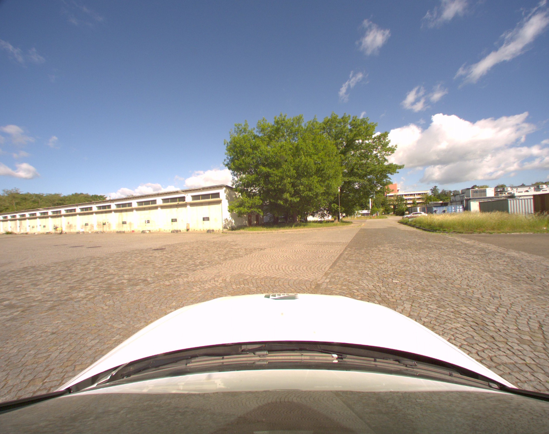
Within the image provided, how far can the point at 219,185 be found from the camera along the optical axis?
82.6 ft

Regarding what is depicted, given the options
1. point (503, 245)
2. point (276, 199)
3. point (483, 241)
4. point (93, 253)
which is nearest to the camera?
point (503, 245)

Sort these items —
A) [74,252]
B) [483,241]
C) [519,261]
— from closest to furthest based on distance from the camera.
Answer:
[519,261], [483,241], [74,252]

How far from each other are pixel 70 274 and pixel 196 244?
22.2 ft

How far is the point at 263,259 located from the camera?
24.7ft

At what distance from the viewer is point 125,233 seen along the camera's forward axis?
31.3 meters

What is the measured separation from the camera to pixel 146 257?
8958 mm

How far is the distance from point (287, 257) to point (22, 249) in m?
20.6

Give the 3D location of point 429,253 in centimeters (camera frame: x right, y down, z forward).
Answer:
(552, 135, 748)

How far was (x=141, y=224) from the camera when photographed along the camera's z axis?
32334mm

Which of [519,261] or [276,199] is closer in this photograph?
[519,261]

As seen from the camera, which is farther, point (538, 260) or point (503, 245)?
point (503, 245)

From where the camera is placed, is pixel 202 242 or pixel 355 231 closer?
pixel 202 242

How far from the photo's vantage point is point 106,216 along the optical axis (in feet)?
119

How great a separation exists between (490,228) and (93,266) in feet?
72.4

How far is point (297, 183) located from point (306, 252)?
1327cm

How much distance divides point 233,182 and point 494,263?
22.5 metres

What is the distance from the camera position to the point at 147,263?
24.8ft

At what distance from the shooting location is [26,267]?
798 centimetres

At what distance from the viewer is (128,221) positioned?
111 feet

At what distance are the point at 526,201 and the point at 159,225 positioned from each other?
4340 centimetres

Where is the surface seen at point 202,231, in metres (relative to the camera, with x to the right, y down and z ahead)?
(-9.92, 2.00, 27.01)

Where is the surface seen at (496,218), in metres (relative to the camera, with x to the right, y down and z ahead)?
(15.36, 0.19, 14.45)
